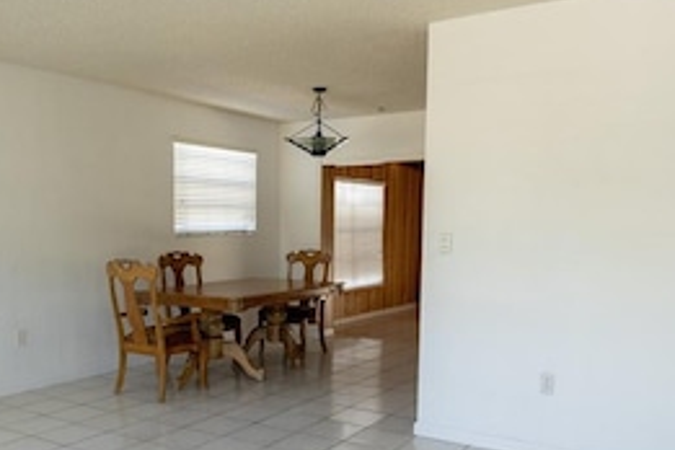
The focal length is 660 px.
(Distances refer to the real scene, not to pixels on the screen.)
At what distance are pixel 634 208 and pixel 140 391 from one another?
3523mm

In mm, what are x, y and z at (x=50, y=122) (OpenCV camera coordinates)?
(-2191, -740, 4939)

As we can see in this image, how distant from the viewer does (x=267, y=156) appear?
733 centimetres

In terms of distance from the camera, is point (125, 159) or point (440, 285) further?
point (125, 159)

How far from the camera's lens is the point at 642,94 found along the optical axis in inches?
131

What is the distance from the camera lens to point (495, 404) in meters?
3.64

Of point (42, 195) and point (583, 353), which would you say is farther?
point (42, 195)

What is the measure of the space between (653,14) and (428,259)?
62.8 inches

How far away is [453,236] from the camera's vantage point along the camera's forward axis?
12.4 feet

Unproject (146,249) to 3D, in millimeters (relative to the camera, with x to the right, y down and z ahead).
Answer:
(-1738, 253, 5778)

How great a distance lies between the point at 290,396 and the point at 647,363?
2.44m

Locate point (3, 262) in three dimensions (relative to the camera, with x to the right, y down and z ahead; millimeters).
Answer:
(-2422, 291, 4562)

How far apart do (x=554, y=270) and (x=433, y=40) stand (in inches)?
56.0

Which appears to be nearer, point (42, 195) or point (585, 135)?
point (585, 135)

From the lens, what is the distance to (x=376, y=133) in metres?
6.95

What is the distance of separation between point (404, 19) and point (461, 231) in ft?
3.91

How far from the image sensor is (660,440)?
3.23 meters

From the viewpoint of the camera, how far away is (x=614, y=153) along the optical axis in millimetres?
3371

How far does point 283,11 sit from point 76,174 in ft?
8.13

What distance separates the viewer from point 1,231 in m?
4.55

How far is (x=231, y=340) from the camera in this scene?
5.52 metres
